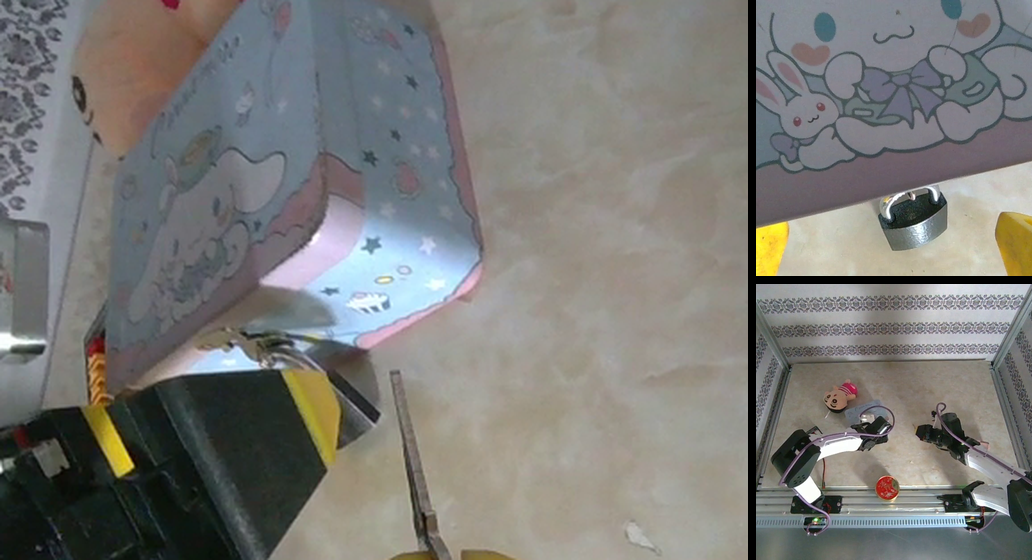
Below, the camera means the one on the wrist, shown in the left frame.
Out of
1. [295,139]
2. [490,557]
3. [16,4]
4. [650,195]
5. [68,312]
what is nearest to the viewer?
[490,557]

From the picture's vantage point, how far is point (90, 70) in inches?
15.94

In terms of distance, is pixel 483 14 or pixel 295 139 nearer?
pixel 295 139

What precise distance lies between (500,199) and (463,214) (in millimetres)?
16

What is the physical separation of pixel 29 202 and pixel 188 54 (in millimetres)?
412

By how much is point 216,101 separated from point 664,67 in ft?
0.56

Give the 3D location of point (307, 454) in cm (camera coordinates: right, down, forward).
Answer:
(-2.0, 5.3, 21.3)

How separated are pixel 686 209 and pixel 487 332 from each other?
8.2 cm

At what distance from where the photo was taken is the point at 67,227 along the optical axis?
756mm

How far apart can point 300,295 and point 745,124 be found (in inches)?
5.74

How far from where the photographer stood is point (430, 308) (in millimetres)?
266

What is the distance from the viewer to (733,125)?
195mm

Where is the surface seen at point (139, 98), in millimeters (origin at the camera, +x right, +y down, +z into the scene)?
(-125, -97, 396)

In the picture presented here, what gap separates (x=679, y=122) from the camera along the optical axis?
209 mm

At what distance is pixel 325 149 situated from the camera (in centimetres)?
22.1

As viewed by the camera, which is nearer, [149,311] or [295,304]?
[295,304]

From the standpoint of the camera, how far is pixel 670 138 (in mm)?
209

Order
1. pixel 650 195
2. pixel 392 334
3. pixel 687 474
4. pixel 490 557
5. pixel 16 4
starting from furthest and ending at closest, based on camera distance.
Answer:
pixel 16 4 > pixel 392 334 > pixel 650 195 > pixel 687 474 > pixel 490 557

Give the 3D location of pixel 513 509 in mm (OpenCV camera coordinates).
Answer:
(46, 76, 224)

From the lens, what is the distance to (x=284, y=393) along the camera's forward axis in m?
0.21

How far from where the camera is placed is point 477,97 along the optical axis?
0.931 feet

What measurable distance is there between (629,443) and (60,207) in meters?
0.69

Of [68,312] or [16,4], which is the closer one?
[68,312]
